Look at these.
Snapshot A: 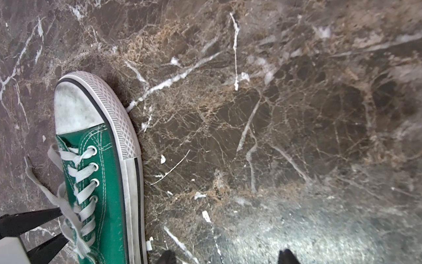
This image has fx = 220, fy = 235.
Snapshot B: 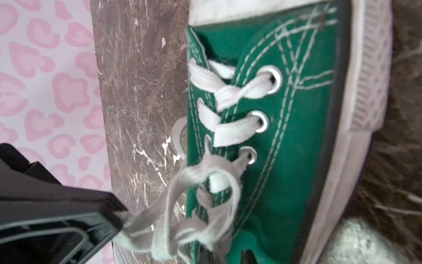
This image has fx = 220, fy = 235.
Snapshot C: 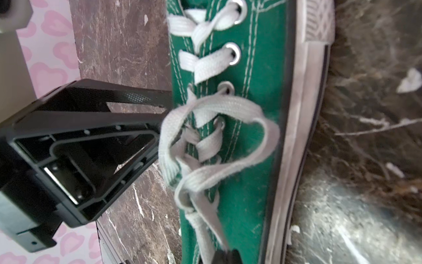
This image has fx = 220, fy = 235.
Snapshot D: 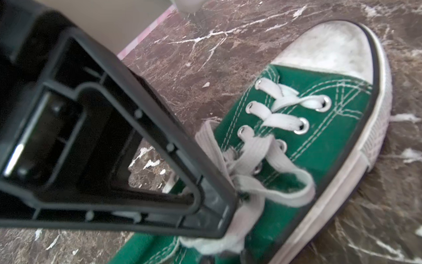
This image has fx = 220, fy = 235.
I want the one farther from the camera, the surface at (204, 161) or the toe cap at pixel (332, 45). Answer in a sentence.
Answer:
Checking the surface at (204, 161) against the toe cap at pixel (332, 45), the farther from the camera turns out to be the toe cap at pixel (332, 45).
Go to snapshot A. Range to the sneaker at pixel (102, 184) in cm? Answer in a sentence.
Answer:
The camera sees the sneaker at pixel (102, 184) at a depth of 23.5 cm.
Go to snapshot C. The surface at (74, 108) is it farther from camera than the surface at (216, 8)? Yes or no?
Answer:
Yes
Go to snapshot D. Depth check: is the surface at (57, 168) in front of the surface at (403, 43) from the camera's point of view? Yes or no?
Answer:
Yes
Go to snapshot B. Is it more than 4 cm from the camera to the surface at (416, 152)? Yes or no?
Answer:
Yes
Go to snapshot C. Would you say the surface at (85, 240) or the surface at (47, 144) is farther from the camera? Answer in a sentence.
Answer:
Checking the surface at (85, 240) against the surface at (47, 144), the farther from the camera turns out to be the surface at (85, 240).
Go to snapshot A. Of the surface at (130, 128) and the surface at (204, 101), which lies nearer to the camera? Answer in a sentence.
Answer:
Comparing the surface at (130, 128) and the surface at (204, 101), the smaller distance from the camera belongs to the surface at (204, 101).
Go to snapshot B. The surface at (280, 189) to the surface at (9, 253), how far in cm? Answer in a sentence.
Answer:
Measured in 3D, the distance from the surface at (280, 189) to the surface at (9, 253) is 12.8 cm.
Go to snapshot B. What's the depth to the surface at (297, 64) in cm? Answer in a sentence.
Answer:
Relative to the camera, the surface at (297, 64) sits at a depth of 7.1 cm.
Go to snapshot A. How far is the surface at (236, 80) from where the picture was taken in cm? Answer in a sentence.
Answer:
The surface at (236, 80) appears at a camera distance of 17.7 cm.
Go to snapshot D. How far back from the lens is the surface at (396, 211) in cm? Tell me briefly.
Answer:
The surface at (396, 211) sits 10.3 cm from the camera.
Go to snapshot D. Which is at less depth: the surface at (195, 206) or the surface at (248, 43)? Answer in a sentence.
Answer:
Of the surface at (195, 206) and the surface at (248, 43), the camera is closer to the surface at (195, 206).
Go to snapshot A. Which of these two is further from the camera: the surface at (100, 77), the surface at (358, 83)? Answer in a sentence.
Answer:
Of the surface at (100, 77) and the surface at (358, 83), the more remote from the camera is the surface at (100, 77).
